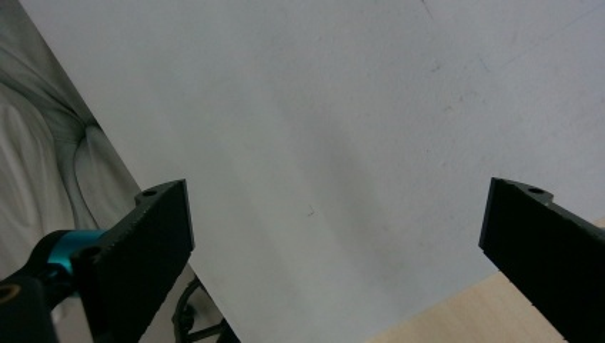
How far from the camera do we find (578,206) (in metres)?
0.201

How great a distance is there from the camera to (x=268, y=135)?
0.214 metres

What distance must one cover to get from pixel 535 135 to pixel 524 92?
0.094 feet

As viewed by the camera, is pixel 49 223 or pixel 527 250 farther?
pixel 49 223

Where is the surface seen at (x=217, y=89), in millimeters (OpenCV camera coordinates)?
(-58, -57, 215)

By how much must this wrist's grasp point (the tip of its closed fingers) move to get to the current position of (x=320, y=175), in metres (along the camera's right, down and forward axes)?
(0.004, -0.004, 0.102)

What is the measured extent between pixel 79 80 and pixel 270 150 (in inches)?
5.85

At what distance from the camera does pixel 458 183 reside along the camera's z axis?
0.206 m

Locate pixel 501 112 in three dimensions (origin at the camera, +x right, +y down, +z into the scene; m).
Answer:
(0.129, -0.038, 0.199)

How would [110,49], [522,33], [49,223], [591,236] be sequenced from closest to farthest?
[591,236] → [522,33] → [110,49] → [49,223]

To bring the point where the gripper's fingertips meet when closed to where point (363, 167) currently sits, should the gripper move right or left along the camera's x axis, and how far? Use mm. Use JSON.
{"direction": "right", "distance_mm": 33}

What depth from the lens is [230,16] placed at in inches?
8.24

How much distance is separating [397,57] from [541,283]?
16.2 centimetres

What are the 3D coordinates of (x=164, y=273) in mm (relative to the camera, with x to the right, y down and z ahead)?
(-35, 26, 80)

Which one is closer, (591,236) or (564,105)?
(591,236)

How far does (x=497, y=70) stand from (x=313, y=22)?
0.123 m

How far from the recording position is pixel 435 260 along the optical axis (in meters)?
0.212

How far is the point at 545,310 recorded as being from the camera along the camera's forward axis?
7.6 cm

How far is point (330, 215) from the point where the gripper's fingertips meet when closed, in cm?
10.7

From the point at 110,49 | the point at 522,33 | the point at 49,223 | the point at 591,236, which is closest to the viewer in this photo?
the point at 591,236

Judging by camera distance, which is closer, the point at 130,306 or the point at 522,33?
the point at 130,306

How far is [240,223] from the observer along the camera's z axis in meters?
0.222

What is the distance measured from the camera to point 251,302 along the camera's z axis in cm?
22.7

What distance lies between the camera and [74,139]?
39.2 cm

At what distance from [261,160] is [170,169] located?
2.65 inches

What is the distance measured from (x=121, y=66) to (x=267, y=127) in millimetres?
114

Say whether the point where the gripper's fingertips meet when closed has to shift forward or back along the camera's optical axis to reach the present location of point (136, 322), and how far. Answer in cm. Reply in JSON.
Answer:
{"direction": "back", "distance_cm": 4.6}
